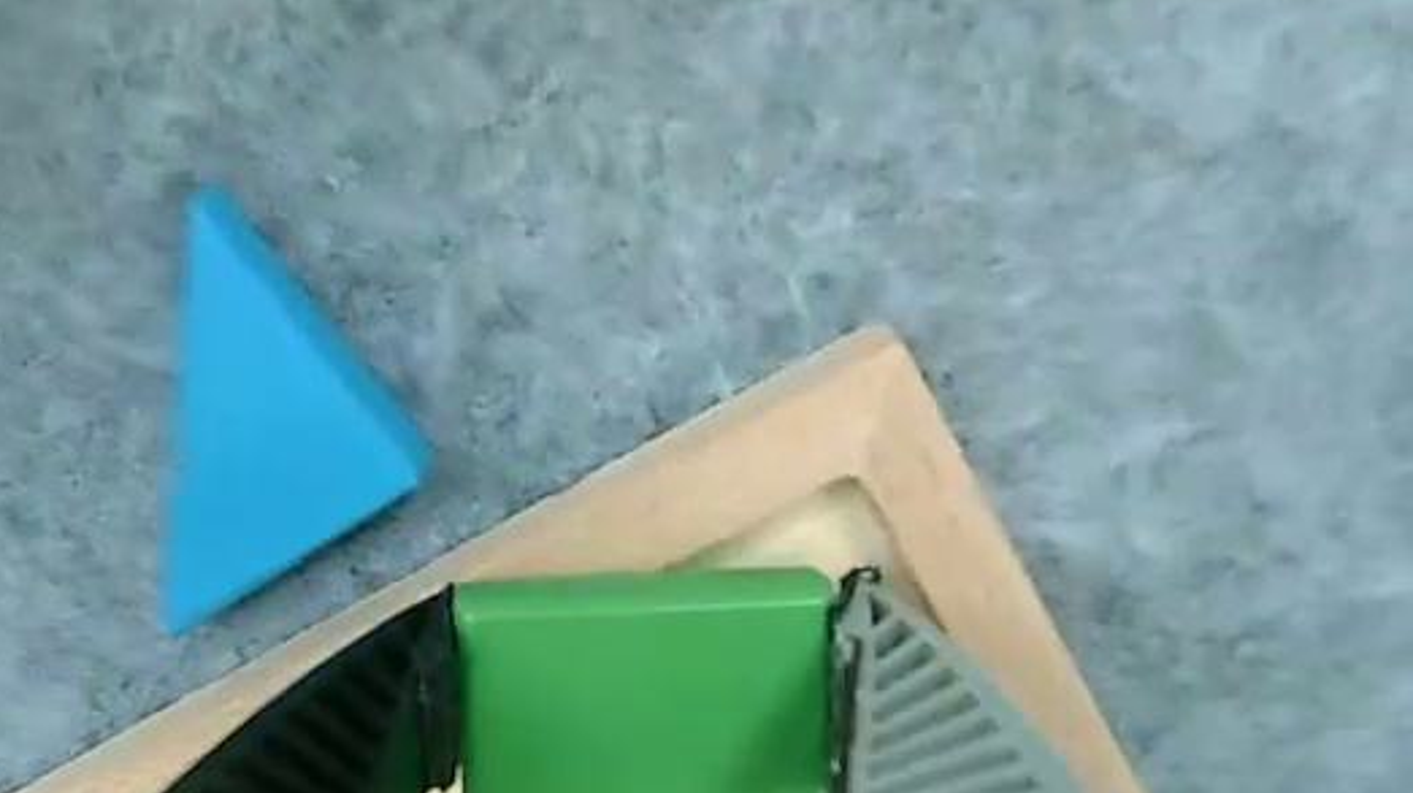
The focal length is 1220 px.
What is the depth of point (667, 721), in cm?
11.9
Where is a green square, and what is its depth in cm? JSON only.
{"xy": [634, 751], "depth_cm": 12.0}
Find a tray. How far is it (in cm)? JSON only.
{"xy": [954, 483], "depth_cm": 11.8}
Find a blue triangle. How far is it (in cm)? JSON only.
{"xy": [263, 412], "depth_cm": 11.8}
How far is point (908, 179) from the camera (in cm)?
11.6
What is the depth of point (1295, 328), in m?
0.12
